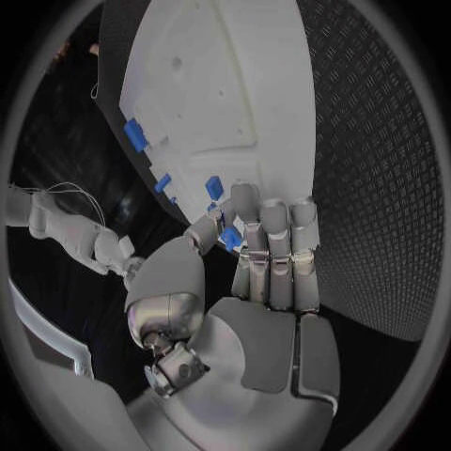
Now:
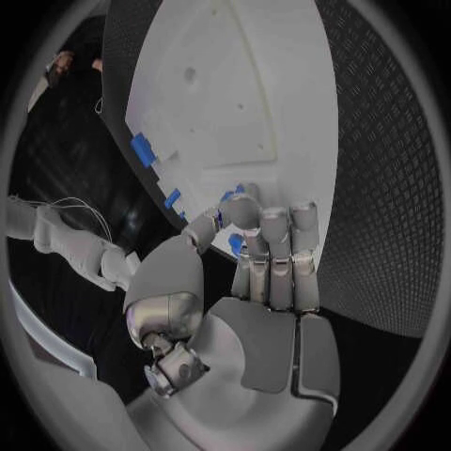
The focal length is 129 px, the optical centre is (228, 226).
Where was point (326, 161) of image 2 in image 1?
[304, 146]
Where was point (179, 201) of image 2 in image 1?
[170, 185]
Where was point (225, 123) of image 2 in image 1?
[208, 109]
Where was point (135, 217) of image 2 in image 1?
[129, 203]
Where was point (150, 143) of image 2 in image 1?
[142, 128]
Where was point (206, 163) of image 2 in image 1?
[193, 148]
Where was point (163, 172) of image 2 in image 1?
[154, 157]
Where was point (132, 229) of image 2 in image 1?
[125, 215]
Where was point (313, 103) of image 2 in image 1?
[289, 89]
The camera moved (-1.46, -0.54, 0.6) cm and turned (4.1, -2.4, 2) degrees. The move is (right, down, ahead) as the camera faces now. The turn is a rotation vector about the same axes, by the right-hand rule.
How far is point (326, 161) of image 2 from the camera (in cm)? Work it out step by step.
In image 1: (304, 146)
Lens distortion: too large to triangulate
Depth by eye ≈ 7.6 cm
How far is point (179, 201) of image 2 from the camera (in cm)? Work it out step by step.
In image 1: (170, 185)
Lens distortion: too large to triangulate
Depth by eye ≈ 29.3 cm
